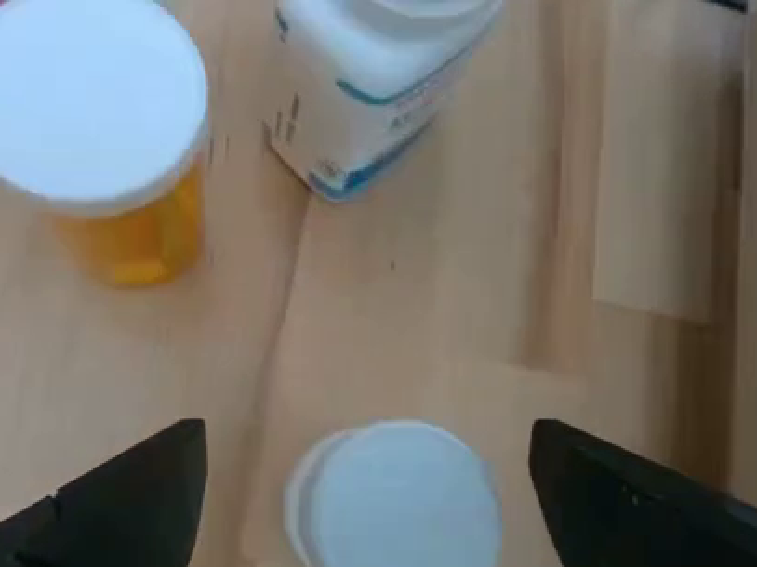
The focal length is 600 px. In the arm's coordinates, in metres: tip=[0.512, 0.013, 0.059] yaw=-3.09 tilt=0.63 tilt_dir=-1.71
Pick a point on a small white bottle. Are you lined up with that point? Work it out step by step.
Small white bottle: at (400, 517)
Spot straight below the gripper: (377, 440)
Error right in the picture ~ 0.002 m
Error up in the picture ~ -0.013 m
Picture right, in the arm's axes = (cos(yaw), sin(yaw)) = (cos(-3.09), sin(-3.09)) = (-0.999, -0.052)
Picture up, in the arm's axes = (-sin(yaw), cos(yaw)) = (0.052, -0.999)
Move = error right * picture right + error up * picture up = 0.002 * (-0.999, -0.052) + (-0.013) * (0.052, -0.999) = (-0.003, 0.013) m
New position = tip + move = (0.512, 0.013) + (-0.003, 0.013) = (0.509, 0.026) m
Length of the move = sqrt((-0.003)**2 + 0.013**2) = 0.013 m
Lined up (within 0.02 m)? 0.013 < 0.02, so yes
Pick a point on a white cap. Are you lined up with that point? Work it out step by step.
White cap: at (101, 138)
Spot straight below the gripper: (377, 440)
Error right in the picture ~ -0.050 m
Error up in the picture ~ 0.052 m
Picture right, in the arm's axes = (cos(yaw), sin(yaw)) = (cos(-3.09), sin(-3.09)) = (-0.999, -0.052)
Picture up, in the arm's axes = (-sin(yaw), cos(yaw)) = (0.052, -0.999)
Move = error right * picture right + error up * picture up = -0.050 * (-0.999, -0.052) + 0.052 * (0.052, -0.999) = (0.053, -0.049) m
New position = tip + move = (0.512, 0.013) + (0.053, -0.049) = (0.565, -0.036) m
Length of the move = sqrt(0.053**2 + (-0.049)**2) = 0.072 m
Lined up (within 0.02 m)? 0.072 >= 0.02, so no
